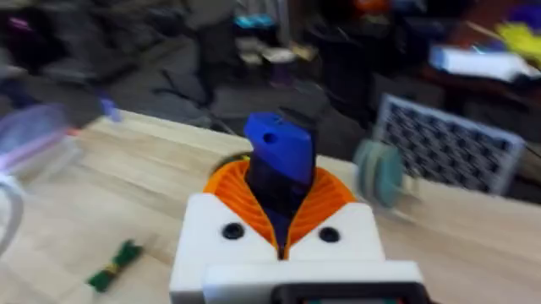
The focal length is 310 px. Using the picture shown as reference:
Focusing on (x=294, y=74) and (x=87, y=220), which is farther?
(x=294, y=74)

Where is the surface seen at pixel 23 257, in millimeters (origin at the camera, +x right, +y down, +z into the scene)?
(-493, 216, 608)

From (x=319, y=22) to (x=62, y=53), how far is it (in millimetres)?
3361

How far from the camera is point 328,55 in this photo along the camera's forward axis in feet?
5.880

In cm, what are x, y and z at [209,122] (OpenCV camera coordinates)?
(-51.0, -20.2, 243.3)

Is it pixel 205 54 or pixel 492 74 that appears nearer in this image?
pixel 492 74

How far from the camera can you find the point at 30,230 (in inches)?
26.14

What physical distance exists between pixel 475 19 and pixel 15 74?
2.743 meters

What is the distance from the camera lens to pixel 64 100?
324.9 centimetres

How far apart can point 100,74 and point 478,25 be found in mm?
3526

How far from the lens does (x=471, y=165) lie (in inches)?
55.84

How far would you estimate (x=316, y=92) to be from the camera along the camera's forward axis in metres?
2.997

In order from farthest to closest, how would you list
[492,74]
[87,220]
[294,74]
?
[294,74] > [492,74] > [87,220]

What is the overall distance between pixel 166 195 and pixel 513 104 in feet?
4.306

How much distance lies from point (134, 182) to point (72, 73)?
3417mm

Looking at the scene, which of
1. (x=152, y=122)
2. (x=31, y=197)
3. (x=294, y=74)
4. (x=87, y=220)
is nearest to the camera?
(x=87, y=220)

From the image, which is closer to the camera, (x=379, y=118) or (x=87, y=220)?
(x=87, y=220)

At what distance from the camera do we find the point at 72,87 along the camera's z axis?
139.47 inches

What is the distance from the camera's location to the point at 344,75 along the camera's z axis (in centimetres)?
179.2

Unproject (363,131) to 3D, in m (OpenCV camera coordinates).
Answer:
(0.682, -0.126, 2.373)

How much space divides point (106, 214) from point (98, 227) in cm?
3.8

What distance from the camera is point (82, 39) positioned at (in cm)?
339.0

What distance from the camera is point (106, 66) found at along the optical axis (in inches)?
142.22
